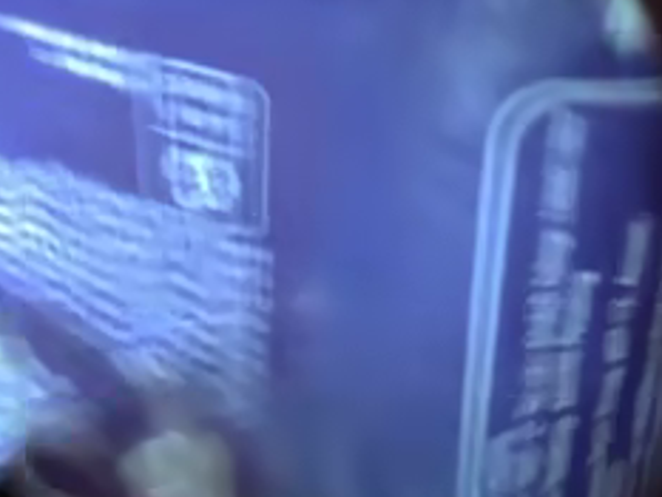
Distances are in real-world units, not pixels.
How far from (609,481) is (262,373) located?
0.03m

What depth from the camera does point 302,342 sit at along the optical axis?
7.7 centimetres

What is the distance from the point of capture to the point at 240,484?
0.281 ft

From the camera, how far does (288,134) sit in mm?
70

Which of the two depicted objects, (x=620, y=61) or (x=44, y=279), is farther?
(x=44, y=279)

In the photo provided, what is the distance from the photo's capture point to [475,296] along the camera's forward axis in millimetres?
68

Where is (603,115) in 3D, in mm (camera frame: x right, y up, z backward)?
(18, 9, -60)

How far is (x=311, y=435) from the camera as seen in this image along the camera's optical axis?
3.14 inches

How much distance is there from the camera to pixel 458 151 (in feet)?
0.21

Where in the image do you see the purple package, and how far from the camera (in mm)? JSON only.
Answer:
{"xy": [248, 211], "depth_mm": 75}

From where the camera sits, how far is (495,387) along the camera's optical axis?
7.1cm

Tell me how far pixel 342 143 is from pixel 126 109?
0.02 meters

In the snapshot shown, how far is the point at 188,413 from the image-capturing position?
3.39 inches

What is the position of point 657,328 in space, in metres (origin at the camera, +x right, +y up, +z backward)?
(0.025, -0.006, -0.071)

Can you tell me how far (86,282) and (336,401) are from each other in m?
0.03

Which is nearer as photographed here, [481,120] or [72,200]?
[481,120]

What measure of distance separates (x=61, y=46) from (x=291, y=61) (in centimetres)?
2.4
